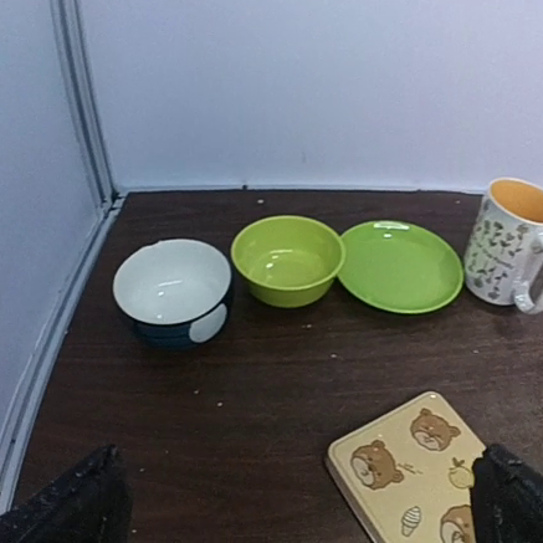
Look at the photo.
Pushing the tan bear-printed lid from its right side in the image, would it travel toward the middle or the edge of the photo? -> the middle
Which way does the tan bear-printed lid travel if it's shoved outward, away from the photo's middle, right or left? -> right
